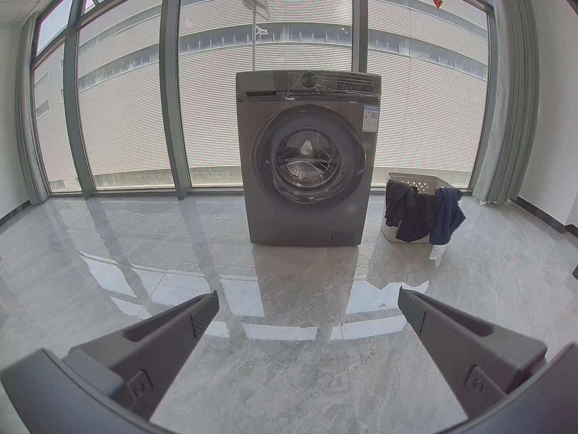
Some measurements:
nearest pick (the navy blue garment located at (448,215), the beige laundry basket) ... the navy blue garment
estimated width of the grey washing machine ... 58.3 cm
the grey washing machine depth ... 74.4 cm
